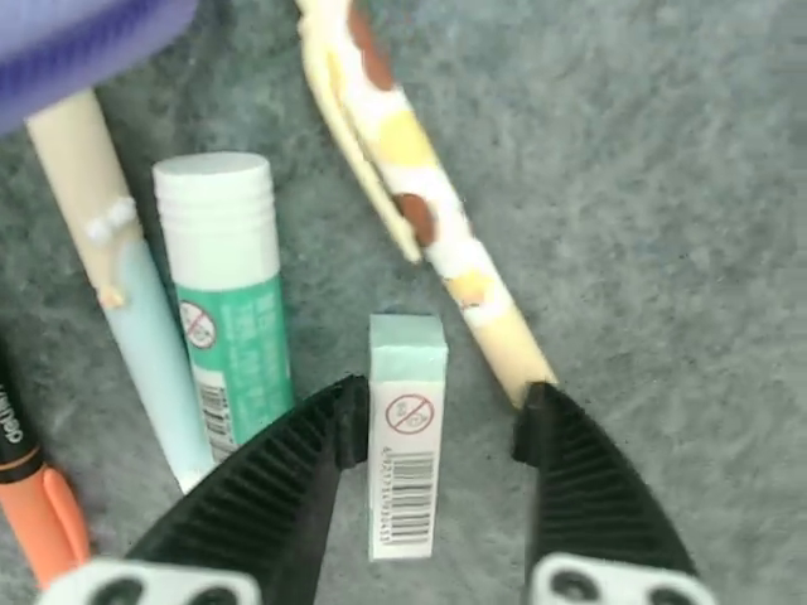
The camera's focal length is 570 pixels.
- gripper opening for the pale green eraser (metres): 0.015
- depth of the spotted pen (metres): 0.101
